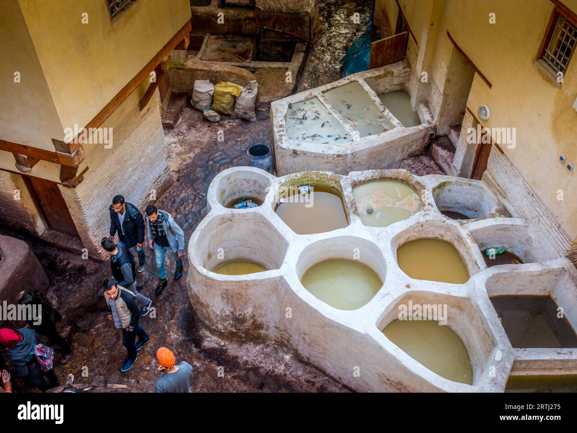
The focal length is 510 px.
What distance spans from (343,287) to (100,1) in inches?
206

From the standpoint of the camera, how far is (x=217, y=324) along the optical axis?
7927 mm

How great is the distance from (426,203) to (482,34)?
9.31 feet

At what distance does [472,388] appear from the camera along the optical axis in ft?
19.8

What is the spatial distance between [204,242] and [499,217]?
15.4 feet

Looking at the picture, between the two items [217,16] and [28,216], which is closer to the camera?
[28,216]

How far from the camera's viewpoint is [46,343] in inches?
308

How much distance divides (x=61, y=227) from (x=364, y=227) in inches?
209

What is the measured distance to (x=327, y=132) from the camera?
10.2m

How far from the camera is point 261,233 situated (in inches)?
334

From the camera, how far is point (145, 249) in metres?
9.14

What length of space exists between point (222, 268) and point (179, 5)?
4.48 meters

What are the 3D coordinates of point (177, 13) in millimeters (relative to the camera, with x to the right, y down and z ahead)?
(-1853, -3391, 8588)

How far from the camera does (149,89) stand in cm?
883

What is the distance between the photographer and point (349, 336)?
6.81m

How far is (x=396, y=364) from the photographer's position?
637 centimetres

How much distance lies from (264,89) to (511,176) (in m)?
6.83

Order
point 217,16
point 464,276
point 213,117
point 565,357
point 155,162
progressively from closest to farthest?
point 565,357, point 464,276, point 155,162, point 213,117, point 217,16

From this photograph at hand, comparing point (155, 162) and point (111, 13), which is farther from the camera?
point (155, 162)

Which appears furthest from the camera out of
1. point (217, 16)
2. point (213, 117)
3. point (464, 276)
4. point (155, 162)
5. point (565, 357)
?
point (217, 16)

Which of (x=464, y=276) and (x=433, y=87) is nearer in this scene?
(x=464, y=276)

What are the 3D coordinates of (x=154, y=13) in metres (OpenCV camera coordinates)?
(-2.06, -3.11, 7.89)

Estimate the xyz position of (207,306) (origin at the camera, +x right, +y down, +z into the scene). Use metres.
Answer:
(-1.23, 1.36, 7.79)
